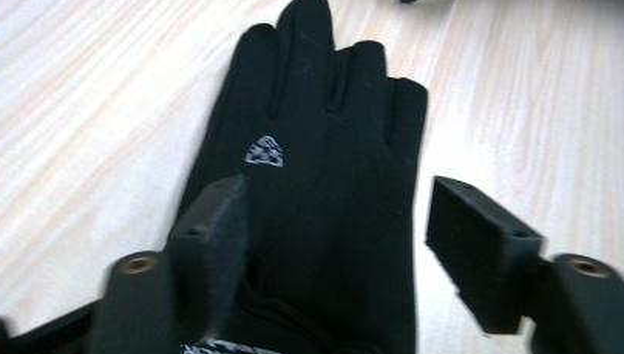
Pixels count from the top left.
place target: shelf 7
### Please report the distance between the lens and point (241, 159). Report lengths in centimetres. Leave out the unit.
15.5

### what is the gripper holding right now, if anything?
it isn't holding anything, its jaws are open.

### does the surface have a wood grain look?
yes, it does

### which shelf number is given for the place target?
shelf 7

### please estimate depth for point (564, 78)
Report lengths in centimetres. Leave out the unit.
23.2

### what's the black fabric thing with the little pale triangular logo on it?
it's a black glove.

